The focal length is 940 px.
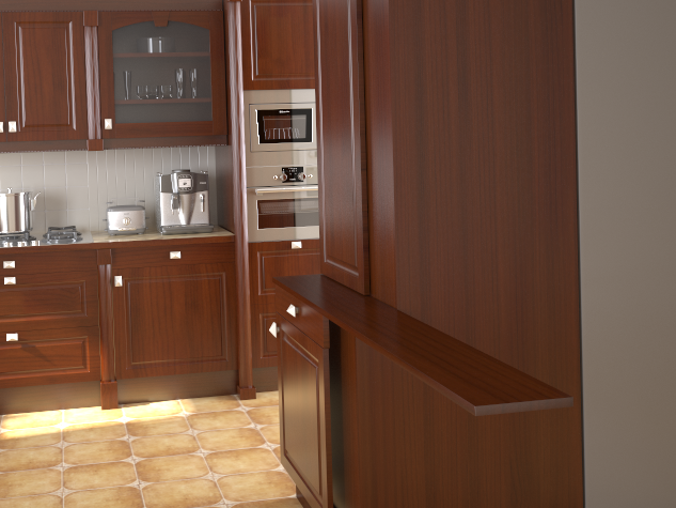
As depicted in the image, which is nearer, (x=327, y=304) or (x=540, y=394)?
(x=540, y=394)

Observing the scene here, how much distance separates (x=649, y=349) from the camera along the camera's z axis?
2977 mm

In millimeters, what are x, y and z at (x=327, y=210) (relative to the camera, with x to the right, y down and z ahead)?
(-38, -152, 3275)

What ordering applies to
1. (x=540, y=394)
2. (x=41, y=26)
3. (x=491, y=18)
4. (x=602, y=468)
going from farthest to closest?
1. (x=41, y=26)
2. (x=602, y=468)
3. (x=491, y=18)
4. (x=540, y=394)

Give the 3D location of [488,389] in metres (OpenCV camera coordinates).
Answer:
(0.29, 0.26, 1.88)

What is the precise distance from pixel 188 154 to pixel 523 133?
9.04 ft

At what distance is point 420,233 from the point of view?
107 inches

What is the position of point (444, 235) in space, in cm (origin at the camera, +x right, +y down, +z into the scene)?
(30, -5, 274)

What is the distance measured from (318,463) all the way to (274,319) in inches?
75.9

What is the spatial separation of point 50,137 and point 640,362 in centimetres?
291

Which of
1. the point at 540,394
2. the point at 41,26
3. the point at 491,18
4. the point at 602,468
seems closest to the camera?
the point at 540,394

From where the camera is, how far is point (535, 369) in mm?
2873

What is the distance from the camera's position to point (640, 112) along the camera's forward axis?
2882mm

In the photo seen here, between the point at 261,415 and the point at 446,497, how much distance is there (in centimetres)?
177

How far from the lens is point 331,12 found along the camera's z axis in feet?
10.1

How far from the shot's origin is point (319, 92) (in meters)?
3.28

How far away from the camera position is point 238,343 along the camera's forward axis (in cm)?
473

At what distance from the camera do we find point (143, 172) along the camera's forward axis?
201 inches

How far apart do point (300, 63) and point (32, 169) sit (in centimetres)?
156

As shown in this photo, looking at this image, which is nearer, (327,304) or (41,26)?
(327,304)

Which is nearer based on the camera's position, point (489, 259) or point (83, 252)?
point (489, 259)

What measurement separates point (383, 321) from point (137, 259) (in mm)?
2312

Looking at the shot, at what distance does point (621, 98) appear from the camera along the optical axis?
9.38 feet
